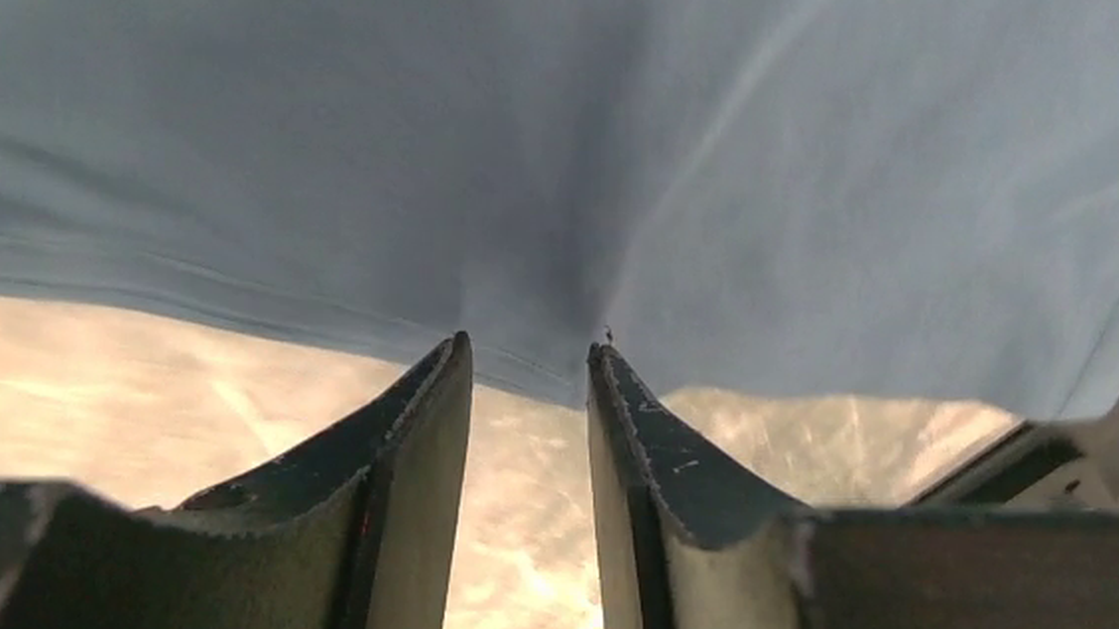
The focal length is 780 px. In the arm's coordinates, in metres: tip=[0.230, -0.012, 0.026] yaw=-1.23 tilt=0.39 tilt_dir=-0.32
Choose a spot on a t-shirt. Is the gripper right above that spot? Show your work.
T-shirt: at (792, 88)
Spot straight below the gripper: (506, 293)
Gap right in the image ≈ 0.060 m
Gap up in the image ≈ 0.041 m
Image right, in the arm's axes = (cos(yaw), sin(yaw)) = (cos(-1.23), sin(-1.23)) = (0.334, -0.942)
Image up, in the arm's axes = (-sin(yaw), cos(yaw)) = (0.942, 0.334)
Move = gap right · image right + gap up · image up = 0.060 · (0.334, -0.942) + 0.041 · (0.942, 0.334) = (0.059, -0.043) m
Target = tip + move = (0.230, -0.012) + (0.059, -0.043) = (0.289, -0.055) m
Distance to move = √(0.059² + (-0.043)²) = 0.073 m
Lined up (within 0.02 m)? 0.073 ≥ 0.02, so no
